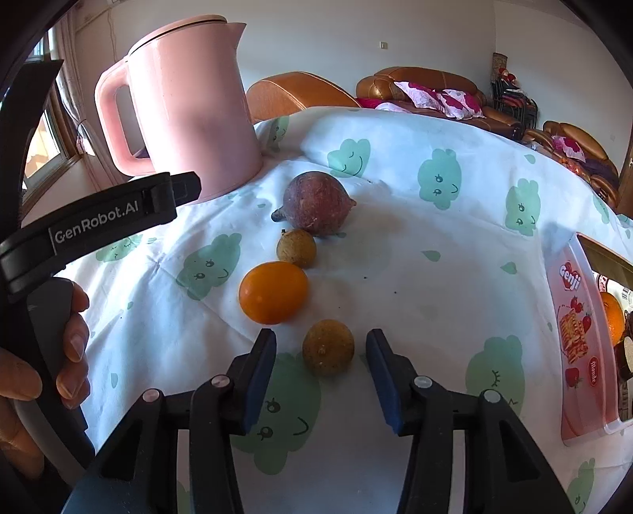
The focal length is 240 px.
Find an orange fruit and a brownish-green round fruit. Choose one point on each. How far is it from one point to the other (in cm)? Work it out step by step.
Orange fruit: at (273, 290), depth ≈ 12.4 cm
Brownish-green round fruit: at (328, 343), depth ≈ 11.0 cm
Offset in the image plane ≈ 3.7 cm
Depth offset = 12.4 - 11.0 = 1.4 cm
Distance = √(offset in the image plane² + depth offset²) = √(3.7² + 1.4²) = 4.0 cm
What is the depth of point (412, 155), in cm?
20.9
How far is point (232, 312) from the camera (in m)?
0.15
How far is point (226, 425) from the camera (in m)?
0.06
